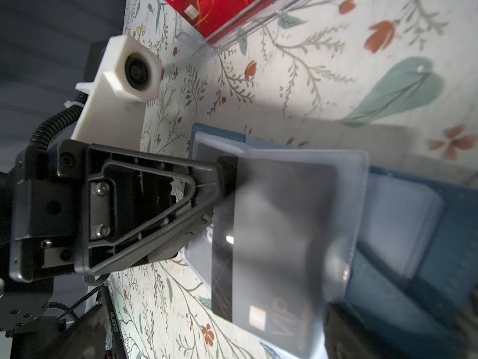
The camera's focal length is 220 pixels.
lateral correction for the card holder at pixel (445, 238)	right
